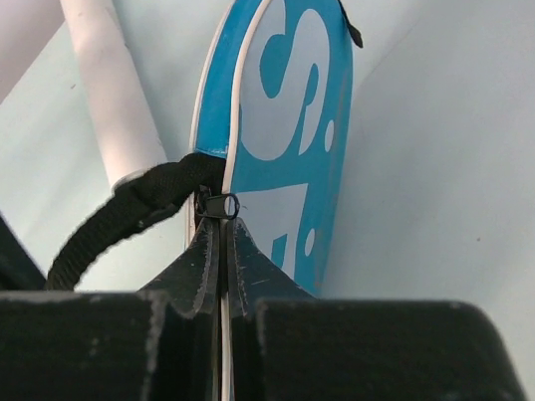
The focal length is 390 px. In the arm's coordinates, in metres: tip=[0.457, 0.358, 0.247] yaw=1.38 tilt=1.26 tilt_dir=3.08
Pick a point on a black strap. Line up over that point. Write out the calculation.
Black strap: at (146, 200)
Where the gripper would land: (224, 224)
Gap right in the image ~ -0.019 m
Gap up in the image ~ 0.005 m
Image right, in the arm's axes = (cos(yaw), sin(yaw)) = (cos(1.38), sin(1.38)) = (0.190, 0.982)
Image up, in the arm's axes = (-sin(yaw), cos(yaw)) = (-0.982, 0.190)
Move = gap right * image right + gap up * image up = -0.019 * (0.190, 0.982) + 0.005 * (-0.982, 0.190) = (-0.009, -0.018) m
New position = tip + move = (0.457, 0.358) + (-0.009, -0.018) = (0.448, 0.340) m
Distance to move = sqrt((-0.009)**2 + (-0.018)**2) = 0.02012 m
Lined up to begin with (within 0.02 m)? 0.02012 >= 0.02, so no
